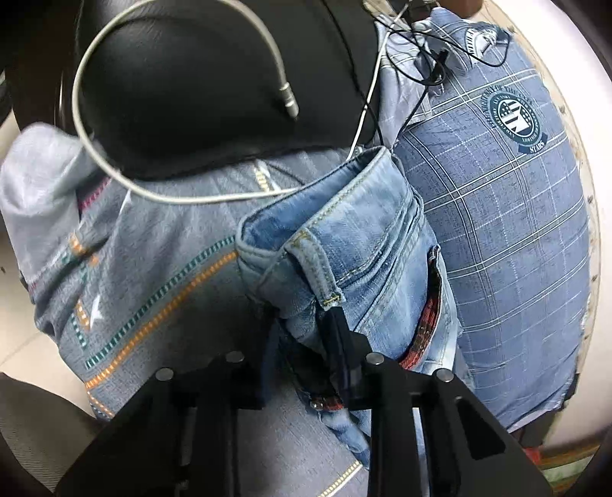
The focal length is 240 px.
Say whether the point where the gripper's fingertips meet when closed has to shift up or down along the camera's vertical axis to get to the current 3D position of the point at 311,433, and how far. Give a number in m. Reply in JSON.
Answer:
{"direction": "down", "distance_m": 0.118}

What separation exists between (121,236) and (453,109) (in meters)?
0.52

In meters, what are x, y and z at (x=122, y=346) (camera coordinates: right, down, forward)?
(-0.100, 0.051, 0.094)

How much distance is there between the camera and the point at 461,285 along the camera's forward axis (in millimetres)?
425

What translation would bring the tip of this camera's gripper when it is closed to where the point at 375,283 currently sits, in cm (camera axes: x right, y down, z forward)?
(4.6, -1.6, 1.4)

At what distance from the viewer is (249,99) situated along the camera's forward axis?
0.13 metres

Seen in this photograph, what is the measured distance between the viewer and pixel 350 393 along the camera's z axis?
6.9 cm

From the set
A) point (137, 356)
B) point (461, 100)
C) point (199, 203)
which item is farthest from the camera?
point (461, 100)

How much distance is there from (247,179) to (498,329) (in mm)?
560

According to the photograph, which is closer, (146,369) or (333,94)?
(146,369)

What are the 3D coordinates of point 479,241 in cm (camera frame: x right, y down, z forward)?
(36.4, -2.5, 38.8)

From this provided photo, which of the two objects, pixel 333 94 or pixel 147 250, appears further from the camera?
pixel 333 94

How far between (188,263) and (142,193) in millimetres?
56

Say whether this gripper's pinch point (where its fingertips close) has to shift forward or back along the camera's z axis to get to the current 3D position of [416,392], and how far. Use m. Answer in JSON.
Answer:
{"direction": "back", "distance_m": 0.065}

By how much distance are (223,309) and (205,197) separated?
0.266ft

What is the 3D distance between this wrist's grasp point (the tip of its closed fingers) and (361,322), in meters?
0.04

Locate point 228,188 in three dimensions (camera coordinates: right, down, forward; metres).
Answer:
(-0.059, -0.051, 0.172)

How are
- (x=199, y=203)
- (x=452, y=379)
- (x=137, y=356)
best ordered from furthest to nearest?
(x=199, y=203)
(x=137, y=356)
(x=452, y=379)

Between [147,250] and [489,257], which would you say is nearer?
[147,250]

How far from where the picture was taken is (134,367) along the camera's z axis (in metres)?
0.10

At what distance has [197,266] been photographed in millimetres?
141

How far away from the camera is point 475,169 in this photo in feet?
1.12

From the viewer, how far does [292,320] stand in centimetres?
12.1

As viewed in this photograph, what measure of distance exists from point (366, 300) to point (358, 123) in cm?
22.4

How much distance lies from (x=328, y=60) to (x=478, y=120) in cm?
34.4

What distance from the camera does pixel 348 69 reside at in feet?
0.63

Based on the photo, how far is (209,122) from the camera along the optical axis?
0.13 m
